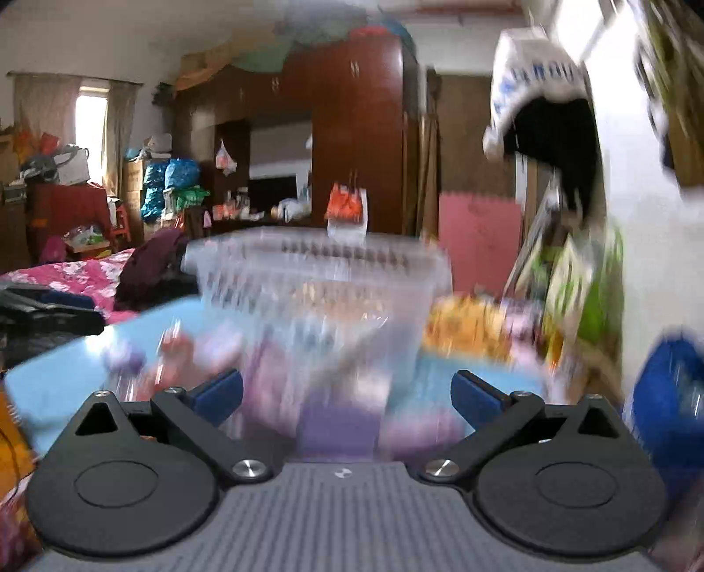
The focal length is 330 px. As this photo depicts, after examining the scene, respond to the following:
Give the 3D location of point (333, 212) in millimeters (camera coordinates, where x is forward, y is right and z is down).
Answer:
(2568, -118, -655)

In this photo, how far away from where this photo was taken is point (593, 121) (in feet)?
2.94

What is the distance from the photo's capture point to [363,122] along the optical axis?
2347mm

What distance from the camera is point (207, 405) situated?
0.317 feet

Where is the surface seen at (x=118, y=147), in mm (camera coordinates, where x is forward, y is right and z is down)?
(2864, -2685, -1724)

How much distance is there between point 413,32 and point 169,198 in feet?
9.66

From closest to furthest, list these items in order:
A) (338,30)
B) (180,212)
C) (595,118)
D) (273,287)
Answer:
(273,287) → (595,118) → (338,30) → (180,212)

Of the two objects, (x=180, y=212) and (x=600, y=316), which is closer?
(x=600, y=316)

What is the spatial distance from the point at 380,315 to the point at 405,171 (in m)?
2.35

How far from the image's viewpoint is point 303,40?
2.29 m

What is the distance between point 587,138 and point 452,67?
209.5cm

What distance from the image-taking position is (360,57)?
2.19 m

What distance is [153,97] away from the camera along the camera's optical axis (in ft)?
9.99

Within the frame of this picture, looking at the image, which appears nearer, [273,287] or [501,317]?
[273,287]

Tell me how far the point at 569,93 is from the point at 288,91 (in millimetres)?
2346

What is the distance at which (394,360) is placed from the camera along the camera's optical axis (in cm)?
30.6

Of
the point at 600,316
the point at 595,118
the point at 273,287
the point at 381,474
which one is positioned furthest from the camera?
the point at 595,118

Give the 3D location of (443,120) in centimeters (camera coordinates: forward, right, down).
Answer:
(255.9, 85.5, -155.7)

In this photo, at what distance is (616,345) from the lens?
0.73 metres

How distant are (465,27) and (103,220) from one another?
403.9 cm

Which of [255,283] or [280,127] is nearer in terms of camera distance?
[255,283]

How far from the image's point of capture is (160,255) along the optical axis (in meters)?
1.23

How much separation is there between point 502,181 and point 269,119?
7.575 ft
